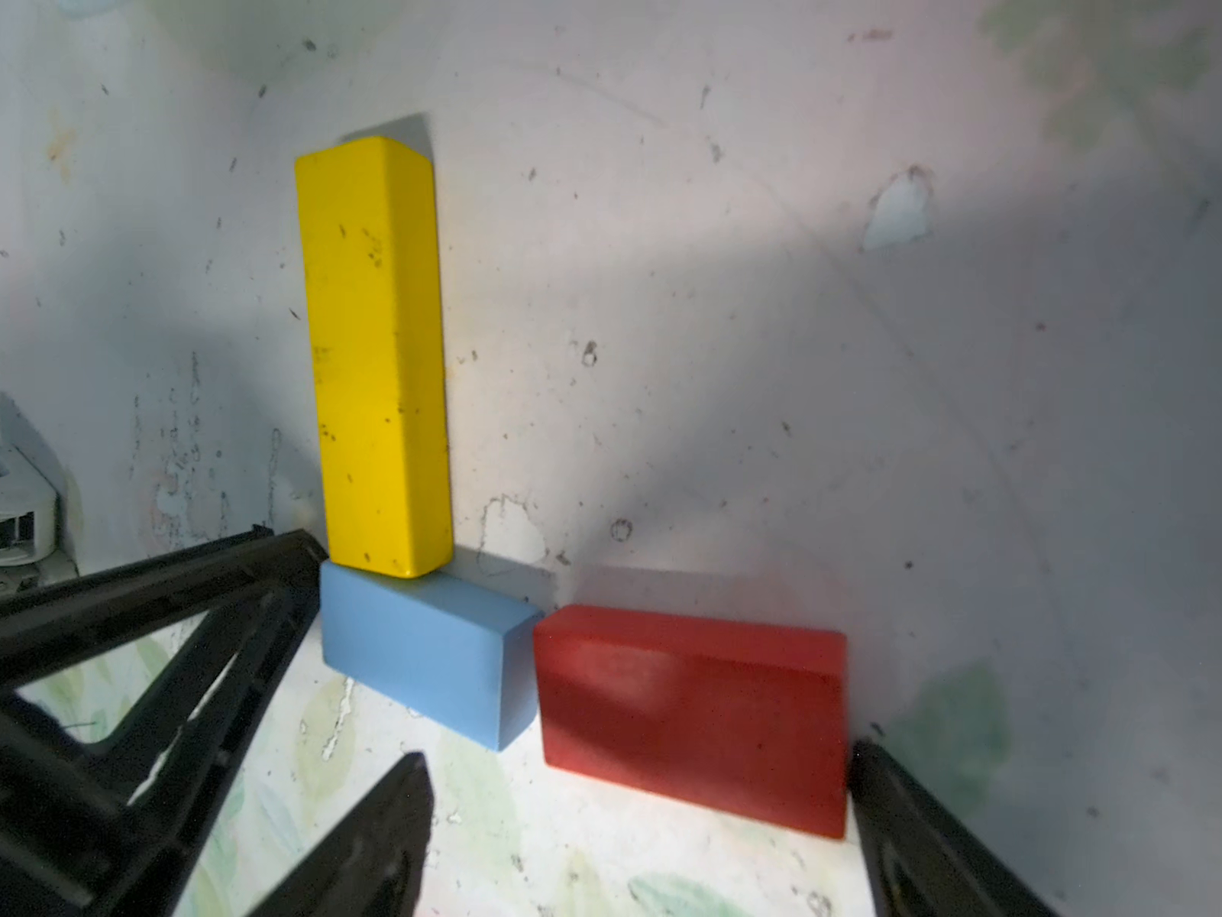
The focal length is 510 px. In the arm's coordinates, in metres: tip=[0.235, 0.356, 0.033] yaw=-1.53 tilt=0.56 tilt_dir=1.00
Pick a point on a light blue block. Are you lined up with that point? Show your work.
Light blue block: at (428, 656)
Where the gripper would land: (630, 760)
Error right in the image ≈ -0.052 m
Error up in the image ≈ 0.007 m
Image right, in the arm's axes = (cos(yaw), sin(yaw)) = (cos(-1.53), sin(-1.53)) = (0.041, -0.999)
Image up, in the arm's axes = (-sin(yaw), cos(yaw)) = (0.999, 0.041)
Move = error right × image right + error up × image up = -0.052 × (0.041, -0.999) + 0.007 × (0.999, 0.041) = (0.005, 0.052) m
Goal = tip + move = (0.235, 0.356) + (0.005, 0.052) = (0.240, 0.408) m
Distance to move = √(0.005² + 0.052²) = 0.052 m
Lined up (within 0.02 m)? 0.052 ≥ 0.02, so no
